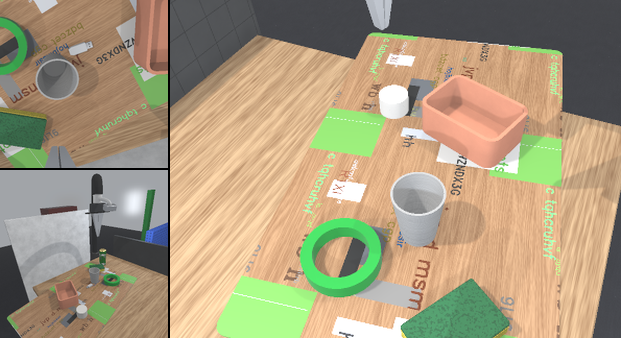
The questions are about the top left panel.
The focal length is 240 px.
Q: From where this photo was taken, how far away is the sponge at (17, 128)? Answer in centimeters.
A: The depth is 47 cm.
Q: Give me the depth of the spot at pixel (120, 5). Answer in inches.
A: I'd estimate 18 in.
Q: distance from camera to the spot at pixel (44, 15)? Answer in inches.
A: I'd estimate 17 in.
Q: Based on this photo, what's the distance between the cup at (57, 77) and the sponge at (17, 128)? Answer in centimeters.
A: Approximately 13 cm.
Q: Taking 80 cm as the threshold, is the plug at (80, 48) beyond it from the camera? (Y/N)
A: N
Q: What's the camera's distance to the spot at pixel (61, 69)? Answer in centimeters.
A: Looks like 47 cm.
